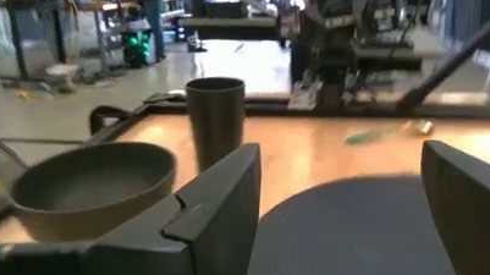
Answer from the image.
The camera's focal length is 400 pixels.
### I'm aiming for the bowl at x=92, y=191: left or right from here?
left

### Going 700 millimetres along the direction the fingers point: short of the cup at x=216, y=117 still? Return a boolean.
false

### Sideways distance, fingertips to the cup at x=216, y=117? Roughly is fine. Say it as you would aloud.
left by one hundred sixteen millimetres

